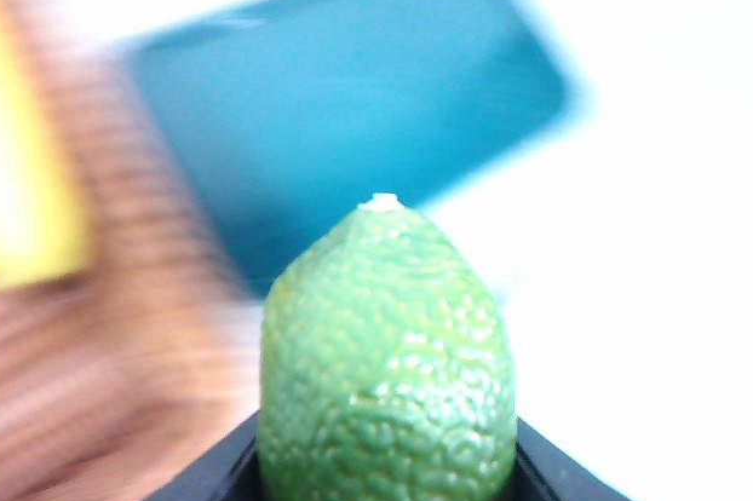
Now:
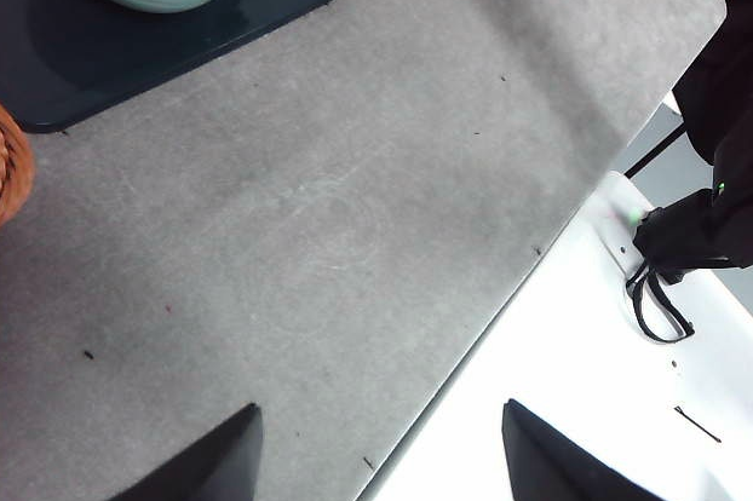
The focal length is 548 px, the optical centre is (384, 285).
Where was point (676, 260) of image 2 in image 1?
out of view
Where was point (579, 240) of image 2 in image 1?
out of view
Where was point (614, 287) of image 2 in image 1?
out of view
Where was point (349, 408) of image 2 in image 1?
out of view
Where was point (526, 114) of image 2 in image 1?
out of view
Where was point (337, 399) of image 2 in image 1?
out of view
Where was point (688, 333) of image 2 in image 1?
out of view
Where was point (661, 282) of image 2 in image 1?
out of view
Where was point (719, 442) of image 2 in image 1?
out of view
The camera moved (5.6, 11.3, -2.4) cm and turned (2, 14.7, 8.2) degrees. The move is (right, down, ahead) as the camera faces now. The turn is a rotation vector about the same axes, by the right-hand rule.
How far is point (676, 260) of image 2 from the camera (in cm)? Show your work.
Same point in image 1: out of view, so can't triangulate
Estimated depth ≈ 46.2 cm
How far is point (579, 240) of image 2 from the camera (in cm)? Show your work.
Same point in image 1: out of view, so can't triangulate
Estimated depth ≈ 46.4 cm
